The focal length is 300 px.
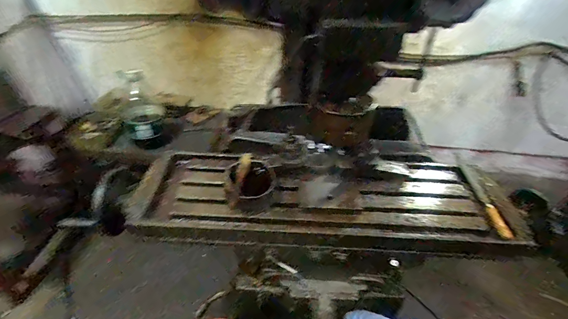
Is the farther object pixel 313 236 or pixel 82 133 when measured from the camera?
pixel 82 133

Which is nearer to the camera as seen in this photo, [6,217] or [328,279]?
[328,279]

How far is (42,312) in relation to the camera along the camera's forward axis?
1337mm

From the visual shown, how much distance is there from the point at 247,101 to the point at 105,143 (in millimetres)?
918

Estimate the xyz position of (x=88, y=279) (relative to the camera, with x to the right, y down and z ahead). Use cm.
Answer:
(-92.7, 57.1, 140.0)

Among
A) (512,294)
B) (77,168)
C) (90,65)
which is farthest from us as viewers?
(90,65)

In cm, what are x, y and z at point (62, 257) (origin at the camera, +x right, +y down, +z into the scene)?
(-105.5, 46.7, 139.8)

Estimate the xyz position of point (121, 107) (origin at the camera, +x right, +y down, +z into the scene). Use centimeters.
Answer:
(-82.6, -26.6, 150.3)

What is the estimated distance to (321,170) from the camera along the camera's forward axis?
26.71 inches

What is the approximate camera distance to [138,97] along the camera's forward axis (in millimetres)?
1348

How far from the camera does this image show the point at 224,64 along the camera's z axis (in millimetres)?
1903

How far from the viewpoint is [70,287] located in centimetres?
138.0

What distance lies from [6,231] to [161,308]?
30.56 inches

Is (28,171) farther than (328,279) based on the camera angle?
Yes

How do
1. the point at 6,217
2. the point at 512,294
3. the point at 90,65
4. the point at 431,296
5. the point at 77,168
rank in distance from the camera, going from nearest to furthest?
the point at 512,294, the point at 431,296, the point at 6,217, the point at 77,168, the point at 90,65

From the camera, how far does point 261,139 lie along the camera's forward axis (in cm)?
77.6

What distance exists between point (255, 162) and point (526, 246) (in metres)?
0.553

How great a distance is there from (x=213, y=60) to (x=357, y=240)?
1646 millimetres

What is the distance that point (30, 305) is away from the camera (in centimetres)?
132.2

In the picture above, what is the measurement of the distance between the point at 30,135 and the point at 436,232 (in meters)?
1.636

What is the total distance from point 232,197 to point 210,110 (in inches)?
41.35

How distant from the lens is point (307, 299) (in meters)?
0.667

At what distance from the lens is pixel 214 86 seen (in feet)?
6.731
